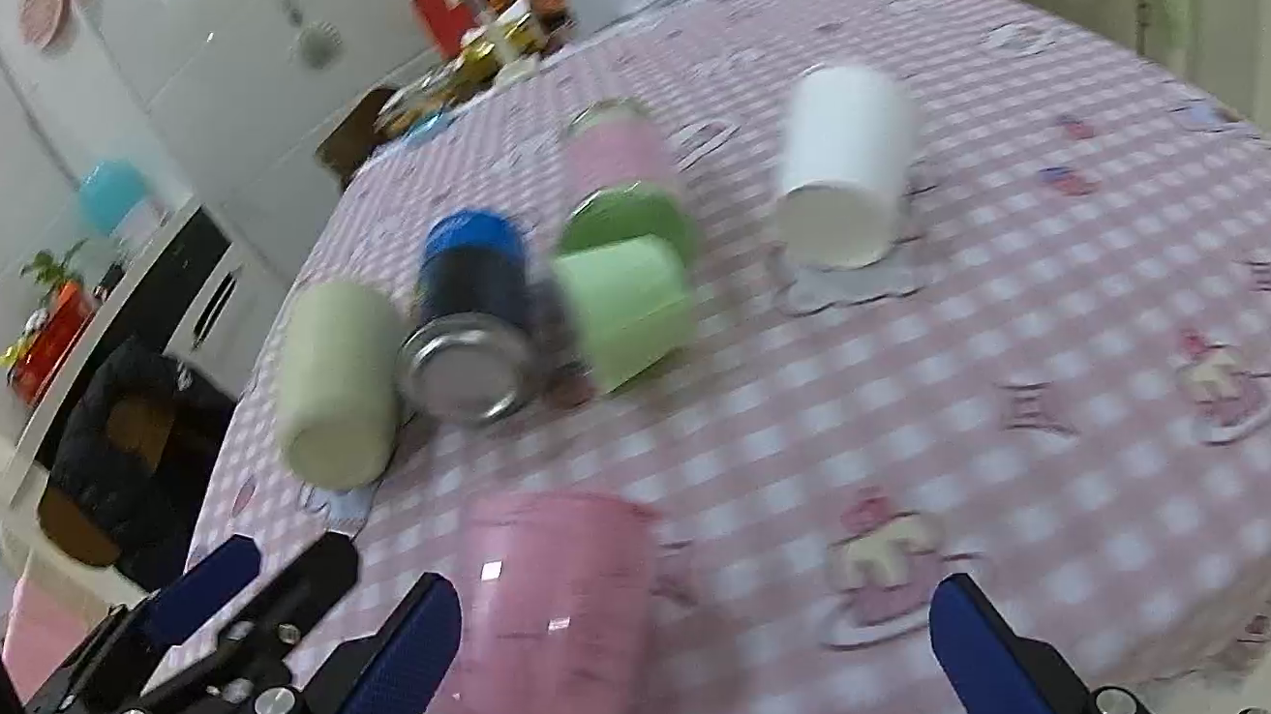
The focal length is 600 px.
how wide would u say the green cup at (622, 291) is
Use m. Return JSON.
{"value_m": 0.048}
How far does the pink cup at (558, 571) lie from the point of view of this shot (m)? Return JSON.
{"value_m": 0.148}
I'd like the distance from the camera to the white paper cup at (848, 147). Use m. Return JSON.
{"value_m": 0.228}
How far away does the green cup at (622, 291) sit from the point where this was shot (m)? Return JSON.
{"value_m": 0.225}
